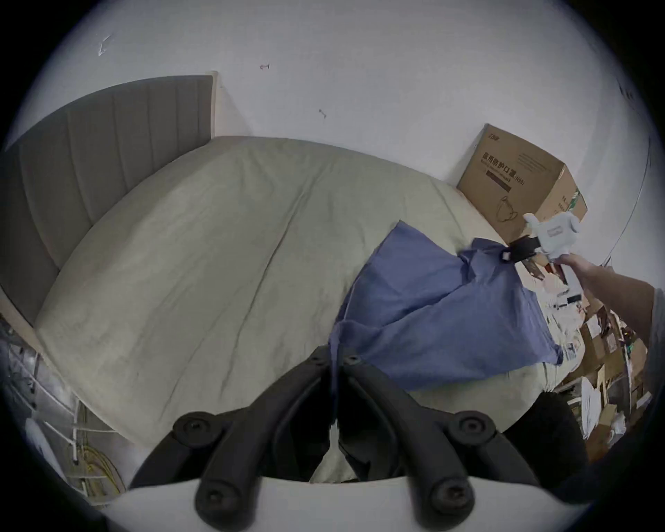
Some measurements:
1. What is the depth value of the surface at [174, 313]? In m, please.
The surface at [174, 313] sits about 0.203 m away.
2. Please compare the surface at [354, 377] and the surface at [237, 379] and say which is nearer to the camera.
Going with the surface at [354, 377].
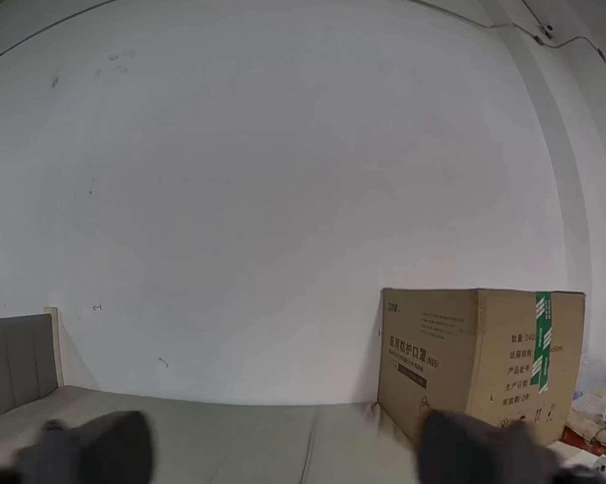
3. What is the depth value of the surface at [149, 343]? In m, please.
The surface at [149, 343] sits about 0.993 m away.
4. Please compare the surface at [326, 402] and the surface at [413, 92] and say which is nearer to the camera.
Going with the surface at [326, 402].
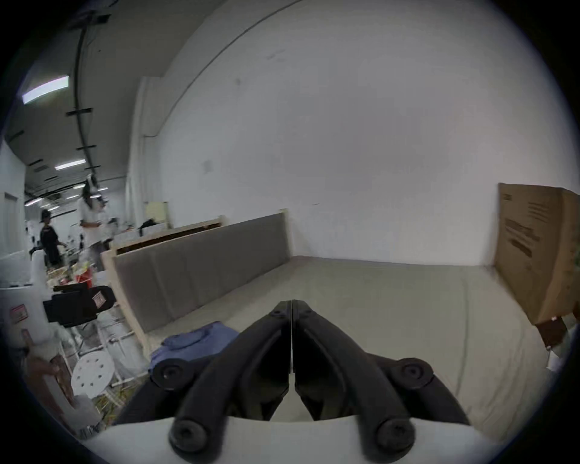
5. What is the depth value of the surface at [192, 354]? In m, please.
The surface at [192, 354] sits about 0.427 m away.
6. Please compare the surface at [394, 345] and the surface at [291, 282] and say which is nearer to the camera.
Going with the surface at [394, 345].
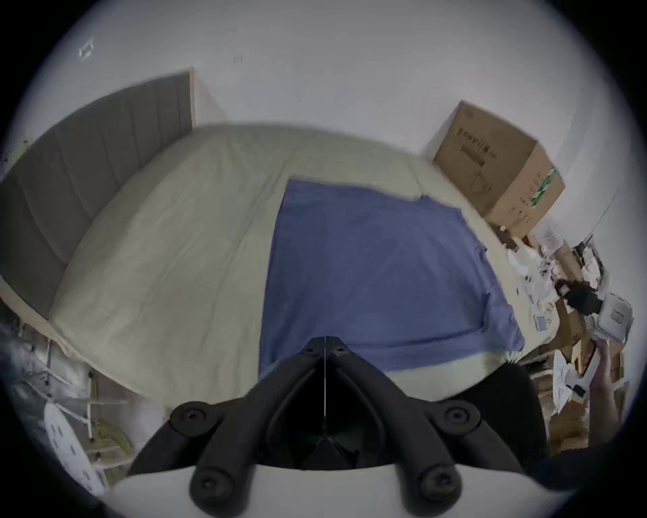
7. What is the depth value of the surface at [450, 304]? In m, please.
The surface at [450, 304] sits about 0.343 m away.
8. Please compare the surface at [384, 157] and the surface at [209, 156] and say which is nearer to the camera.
Going with the surface at [209, 156].
